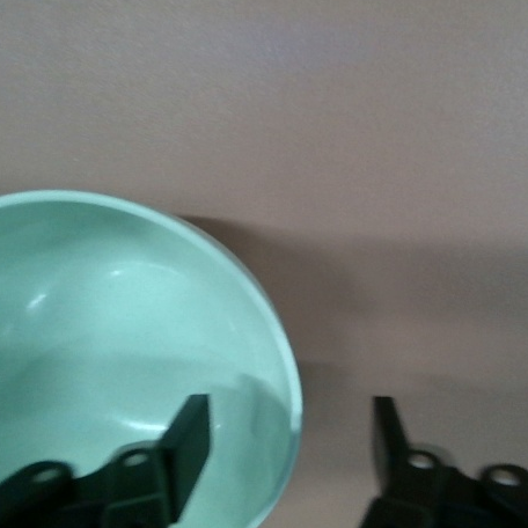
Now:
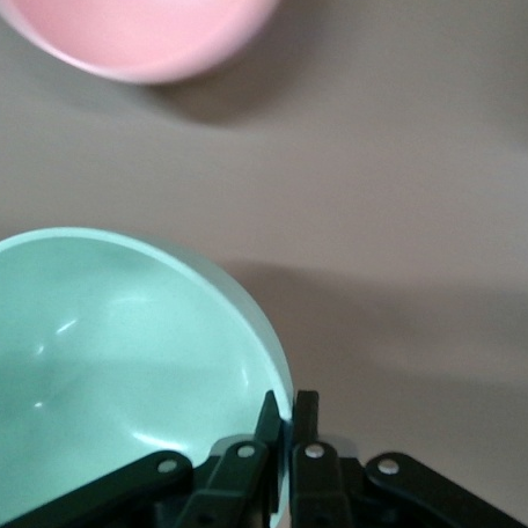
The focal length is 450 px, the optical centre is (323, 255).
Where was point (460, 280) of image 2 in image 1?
[371, 91]
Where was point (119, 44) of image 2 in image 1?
out of view
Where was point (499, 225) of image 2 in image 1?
[428, 1]
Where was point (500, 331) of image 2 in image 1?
[431, 169]
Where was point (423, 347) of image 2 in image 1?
[320, 194]
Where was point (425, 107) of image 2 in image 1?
out of view
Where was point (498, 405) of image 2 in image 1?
[429, 278]
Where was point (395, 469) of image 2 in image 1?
on the gripper
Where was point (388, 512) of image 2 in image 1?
on the gripper
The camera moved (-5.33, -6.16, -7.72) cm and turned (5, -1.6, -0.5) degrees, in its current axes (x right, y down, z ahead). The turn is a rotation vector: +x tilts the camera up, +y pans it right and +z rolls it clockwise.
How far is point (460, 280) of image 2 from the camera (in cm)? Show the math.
Same point in image 1: (371, 91)
Lens distortion: small
Corrected for the turn = (371, 91) rotated by (-5, 1.6, 0.5) degrees = (384, 134)
Disparity in y = 134 - 280 = -146 px
Pixels from centre = 134 - 255 = -121 px
Depth = (focal length * move down - pixels from centre * move ahead) / disparity = (450 * (-6.16) - (-121) * (-7.72)) / (-146) = (-2772 - 934.12) / (-146) = -3706.12 / (-146) = 25.4 cm
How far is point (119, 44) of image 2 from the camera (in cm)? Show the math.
Same point in image 1: out of view, so can't triangulate
Depth ~ 21.7 cm
